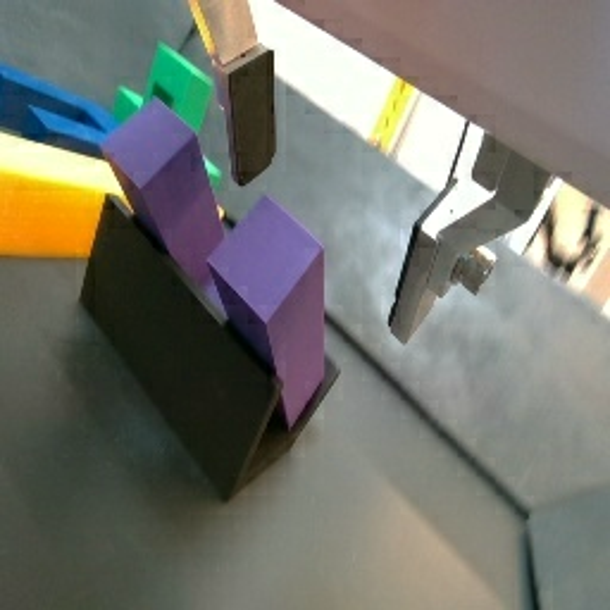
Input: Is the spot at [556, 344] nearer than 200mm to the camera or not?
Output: no
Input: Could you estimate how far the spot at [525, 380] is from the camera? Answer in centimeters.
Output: 35cm
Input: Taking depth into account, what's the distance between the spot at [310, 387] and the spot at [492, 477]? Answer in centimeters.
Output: 22cm
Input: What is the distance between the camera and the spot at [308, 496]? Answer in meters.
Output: 0.19m
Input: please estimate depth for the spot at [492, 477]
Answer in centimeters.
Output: 32cm
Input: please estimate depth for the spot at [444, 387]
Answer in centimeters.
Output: 35cm
